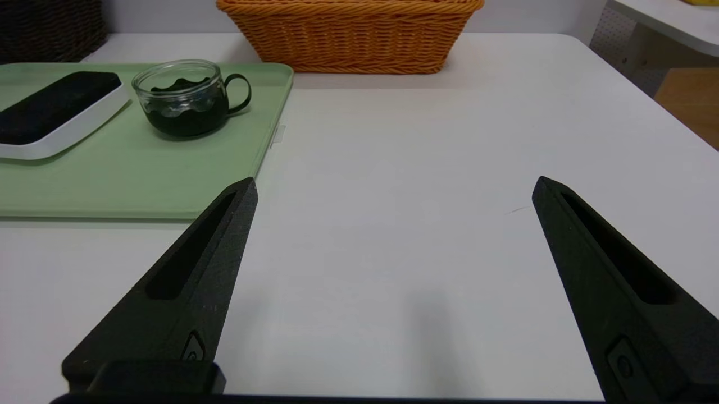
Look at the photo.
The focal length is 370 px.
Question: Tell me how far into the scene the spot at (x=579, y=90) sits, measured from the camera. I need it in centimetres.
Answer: 42.3 centimetres

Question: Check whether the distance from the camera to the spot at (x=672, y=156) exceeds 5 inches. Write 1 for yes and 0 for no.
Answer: 1

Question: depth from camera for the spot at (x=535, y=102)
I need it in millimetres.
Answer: 401 millimetres

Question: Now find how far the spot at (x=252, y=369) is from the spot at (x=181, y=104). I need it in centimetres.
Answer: 23.9 centimetres

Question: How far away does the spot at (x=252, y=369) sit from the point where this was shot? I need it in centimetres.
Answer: 18.7 centimetres

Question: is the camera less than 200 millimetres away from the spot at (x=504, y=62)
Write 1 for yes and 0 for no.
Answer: 0

